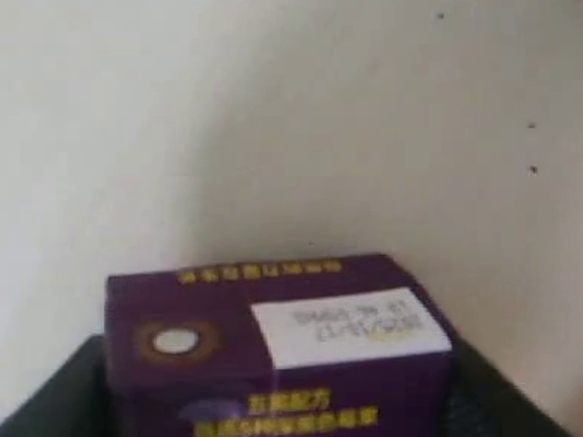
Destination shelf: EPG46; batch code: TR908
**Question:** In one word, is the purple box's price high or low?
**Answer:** Unknown

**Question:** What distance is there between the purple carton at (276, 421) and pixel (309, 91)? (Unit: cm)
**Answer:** ~5.1 cm

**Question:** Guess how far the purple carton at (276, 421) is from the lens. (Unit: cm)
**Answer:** I'd say 10.1 cm.

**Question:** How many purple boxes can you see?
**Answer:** Just one

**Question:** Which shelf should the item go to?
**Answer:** Shelf EPG46

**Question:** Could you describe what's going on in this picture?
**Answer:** A dark purple box with yellow lettering and a white label sits at the bottom of the view, in front of a plain pale surface. Dark, blurry shapes, probably the gripper's fingers, are on either side of it. A few small dark specks show on the pale surface toward the upper right.

